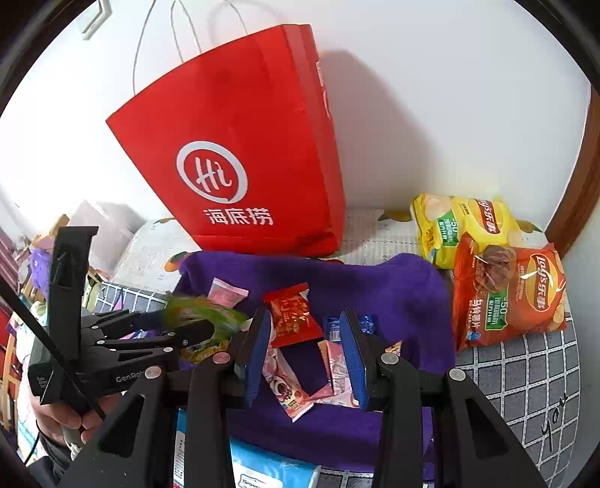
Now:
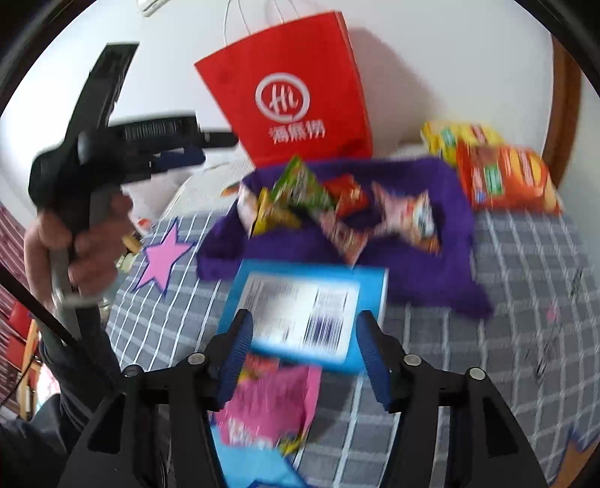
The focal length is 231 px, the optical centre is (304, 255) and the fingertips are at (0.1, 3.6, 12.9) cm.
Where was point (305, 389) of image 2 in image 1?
out of view
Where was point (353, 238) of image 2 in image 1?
[295, 398]
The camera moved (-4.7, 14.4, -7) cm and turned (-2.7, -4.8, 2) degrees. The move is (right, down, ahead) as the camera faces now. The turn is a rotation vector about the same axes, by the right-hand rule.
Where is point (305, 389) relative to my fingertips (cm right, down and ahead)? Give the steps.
Same point in image 1: out of view, so can't triangulate
Estimated depth ≈ 17.5 cm
Right of the camera ≈ 0.0 cm
Down from the camera ≈ 11.4 cm
Offset = (right, down, depth) − fingertips = (0.0, 11.4, 17.5) − (0.1, 3.6, 12.9) = (-0.1, 7.8, 4.6) cm
Between the fingers? no
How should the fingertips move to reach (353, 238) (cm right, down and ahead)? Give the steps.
Same point in image 1: (295, 398)
Lens distortion: too large to triangulate
Estimated depth ≈ 26.6 cm
Right of the camera = (x − centre x) × depth ÷ focal length = (353 − 304) × 26.6 ÷ 231 = 5.6 cm
Down from the camera = (y − centre y) × depth ÷ focal length = (238 − 255) × 26.6 ÷ 231 = -2.0 cm
Offset = (right, down, depth) − fingertips = (5.6, -2.0, 26.6) − (0.1, 3.6, 12.9) = (5.5, -5.6, 13.7) cm
Between the fingers? no
